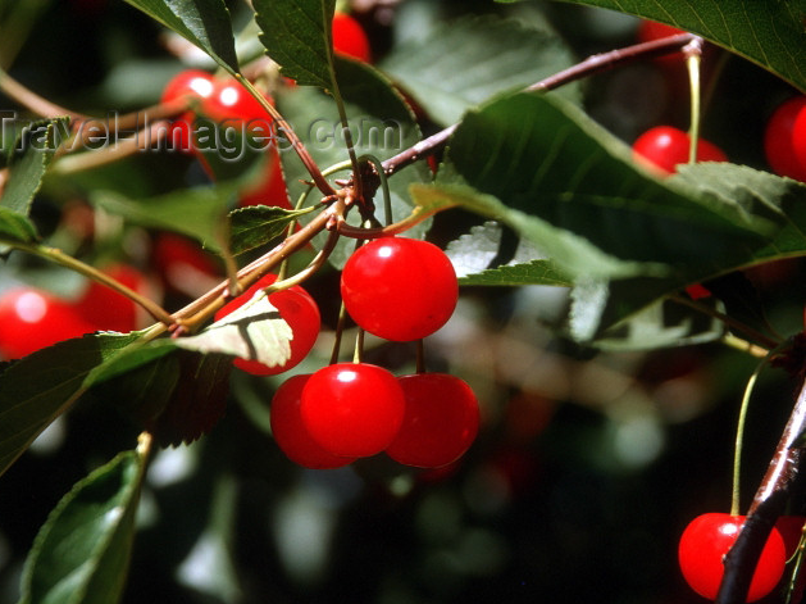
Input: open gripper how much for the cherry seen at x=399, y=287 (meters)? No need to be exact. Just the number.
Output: 0.02
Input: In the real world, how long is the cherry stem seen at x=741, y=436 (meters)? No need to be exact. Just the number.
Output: 0.03
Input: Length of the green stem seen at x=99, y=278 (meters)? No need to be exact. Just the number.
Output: 0.03
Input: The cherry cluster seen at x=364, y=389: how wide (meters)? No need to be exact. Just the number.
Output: 0.04
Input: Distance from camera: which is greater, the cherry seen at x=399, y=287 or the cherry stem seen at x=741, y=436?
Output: cherry stem
